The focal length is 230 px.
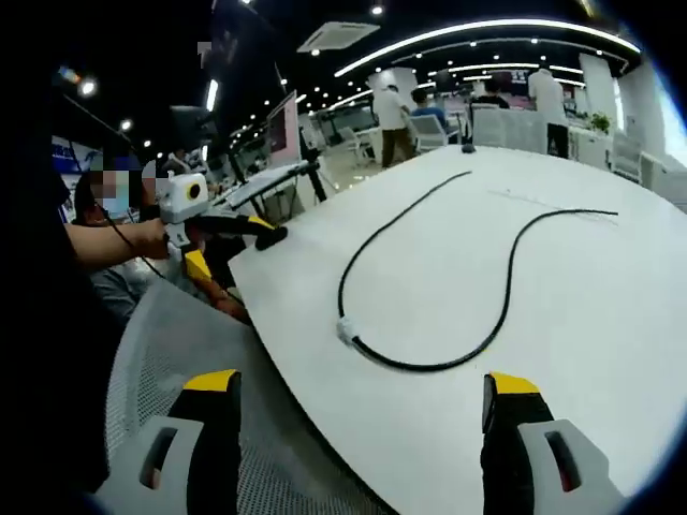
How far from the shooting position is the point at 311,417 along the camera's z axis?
0.198 m

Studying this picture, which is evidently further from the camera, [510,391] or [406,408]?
[406,408]

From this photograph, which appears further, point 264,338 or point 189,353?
point 264,338

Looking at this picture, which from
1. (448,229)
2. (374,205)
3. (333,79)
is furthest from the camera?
(333,79)

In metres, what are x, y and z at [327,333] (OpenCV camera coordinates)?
(-0.033, 0.088, 0.291)

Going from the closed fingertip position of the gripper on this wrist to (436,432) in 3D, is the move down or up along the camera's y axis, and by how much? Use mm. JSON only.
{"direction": "down", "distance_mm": 91}

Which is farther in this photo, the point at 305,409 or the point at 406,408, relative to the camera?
the point at 305,409

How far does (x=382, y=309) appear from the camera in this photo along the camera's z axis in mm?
301

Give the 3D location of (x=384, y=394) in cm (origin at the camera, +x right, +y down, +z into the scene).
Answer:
(3.2, 13.1, 20.5)

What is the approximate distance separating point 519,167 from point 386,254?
28.48 inches

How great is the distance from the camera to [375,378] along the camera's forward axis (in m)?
0.224

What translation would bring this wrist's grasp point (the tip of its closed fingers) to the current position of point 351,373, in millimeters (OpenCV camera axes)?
(-6, 58, 109)

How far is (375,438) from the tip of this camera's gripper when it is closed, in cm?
11.0

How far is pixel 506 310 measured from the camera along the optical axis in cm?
23.2

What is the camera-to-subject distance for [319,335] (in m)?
0.291

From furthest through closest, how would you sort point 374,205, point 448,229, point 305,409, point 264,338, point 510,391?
point 374,205, point 448,229, point 264,338, point 305,409, point 510,391

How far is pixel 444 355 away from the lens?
0.727ft

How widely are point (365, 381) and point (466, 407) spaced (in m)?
0.111

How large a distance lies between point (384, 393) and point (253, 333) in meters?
0.249

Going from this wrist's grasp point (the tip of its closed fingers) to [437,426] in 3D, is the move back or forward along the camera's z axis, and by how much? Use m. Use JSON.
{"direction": "forward", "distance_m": 0.036}

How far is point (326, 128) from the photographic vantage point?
4955 mm

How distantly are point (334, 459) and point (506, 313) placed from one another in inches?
9.96

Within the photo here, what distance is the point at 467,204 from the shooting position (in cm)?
48.3

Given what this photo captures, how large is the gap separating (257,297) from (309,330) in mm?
154

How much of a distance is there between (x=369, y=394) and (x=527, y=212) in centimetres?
49.0

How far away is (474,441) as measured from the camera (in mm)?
136

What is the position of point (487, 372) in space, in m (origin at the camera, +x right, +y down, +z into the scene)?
(0.140, 0.111, 0.187)
